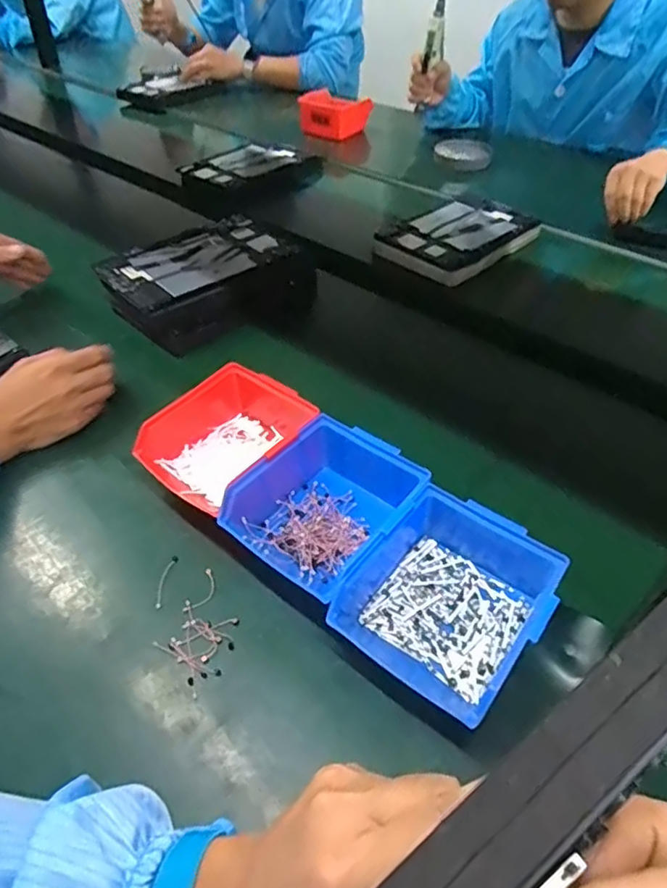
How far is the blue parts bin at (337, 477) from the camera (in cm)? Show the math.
Edges: (370, 434), (263, 562)
Actual size ≈ 14.0 cm
Size in the image = √((370 - 263)² + (562 - 434)²) = 167 px
Focal length ≈ 580 px
Distance from the camera = focal length · actual size / size in the image = 580 · 14.0 / 167 = 48.6 cm
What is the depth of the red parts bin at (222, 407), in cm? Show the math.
Edges: (167, 489), (277, 380)
Actual size ≈ 14.7 cm
Size in the image = √((277 - 167)² + (489 - 380)²) = 155 px
Distance from the camera = focal length · actual size / size in the image = 580 · 14.7 / 155 = 55.0 cm
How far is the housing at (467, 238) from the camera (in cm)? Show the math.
Edges: (372, 250), (540, 224)
Actual size ≈ 26.8 cm
Size in the image = √((540 - 372)² + (250 - 224)²) = 170 px
Distance from the camera = focal length · actual size / size in the image = 580 · 26.8 / 170 = 91.4 cm
